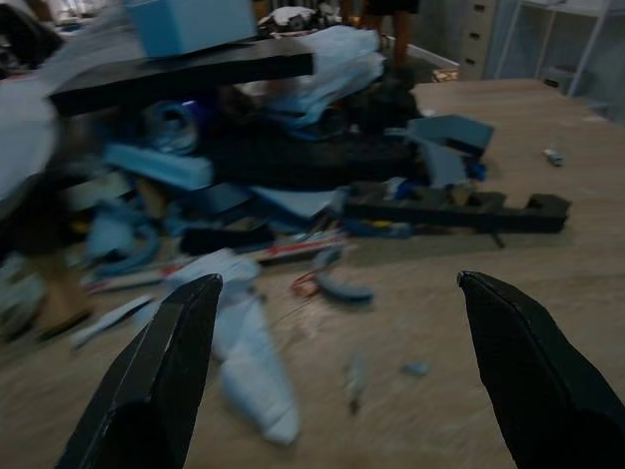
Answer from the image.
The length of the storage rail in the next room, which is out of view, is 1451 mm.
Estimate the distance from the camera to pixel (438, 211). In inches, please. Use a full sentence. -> The image puts pixel (438, 211) at a depth of 13.8 inches.
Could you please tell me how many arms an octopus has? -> Eight arms
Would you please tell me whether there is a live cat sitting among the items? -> No, there isn't.
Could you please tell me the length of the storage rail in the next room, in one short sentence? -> The storage rail in the next room is 1451 mm long.
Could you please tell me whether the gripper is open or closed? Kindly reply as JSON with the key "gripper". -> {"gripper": "open"}
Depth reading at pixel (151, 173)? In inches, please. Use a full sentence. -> The camera is separated from pixel (151, 173) by 15.1 inches.
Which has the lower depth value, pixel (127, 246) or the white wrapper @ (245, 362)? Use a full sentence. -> Of pixel (127, 246) and the white wrapper @ (245, 362), nearest the camera position is the white wrapper @ (245, 362).
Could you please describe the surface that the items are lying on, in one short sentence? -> The items are lying on a light brown, wood-like surface.
